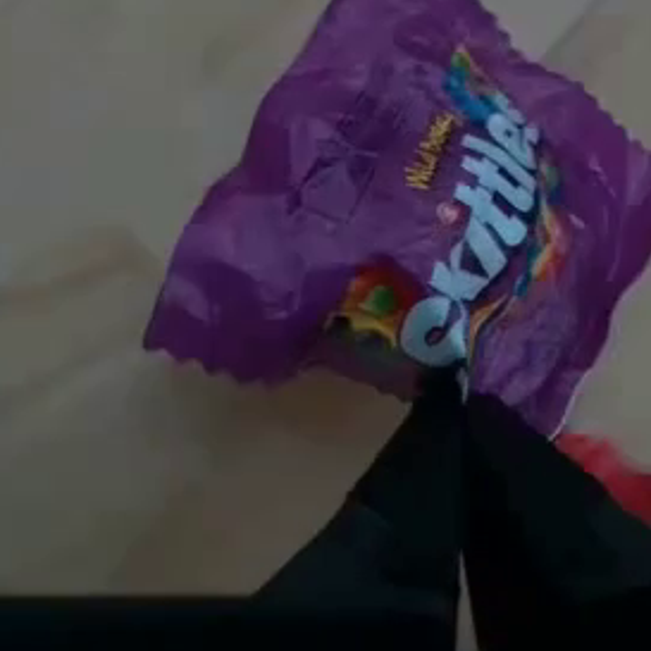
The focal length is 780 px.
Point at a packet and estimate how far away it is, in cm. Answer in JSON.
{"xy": [416, 220], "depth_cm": 9.9}
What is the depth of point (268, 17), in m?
0.15
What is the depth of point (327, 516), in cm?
13.0
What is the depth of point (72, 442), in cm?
12.3
